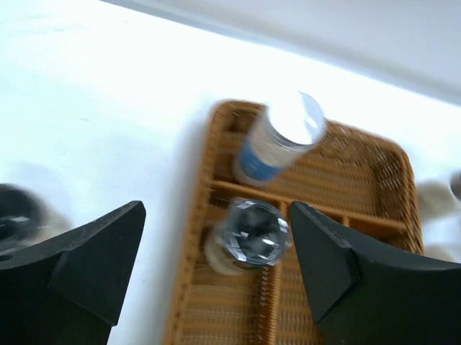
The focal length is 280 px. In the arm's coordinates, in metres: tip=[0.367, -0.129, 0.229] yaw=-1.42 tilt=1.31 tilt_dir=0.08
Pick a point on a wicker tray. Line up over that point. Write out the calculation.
Wicker tray: at (356, 177)
Spot straight below the gripper: (183, 252)
Gap right in the image ≈ 0.261 m
Gap up in the image ≈ 0.127 m
Image right, in the arm's axes = (cos(yaw), sin(yaw)) = (cos(-1.42), sin(-1.42)) = (0.150, -0.989)
Image up, in the arm's axes = (-sin(yaw), cos(yaw)) = (0.989, 0.150)
Move = gap right * image right + gap up * image up = 0.261 * (0.150, -0.989) + 0.127 * (0.989, 0.150) = (0.165, -0.239) m
Goal = tip + move = (0.367, -0.129) + (0.165, -0.239) = (0.532, -0.368) m
Distance to move = sqrt(0.165^2 + (-0.239)^2) = 0.290 m
Lined up to begin with (within 0.02 m)? 0.290 >= 0.02, so no
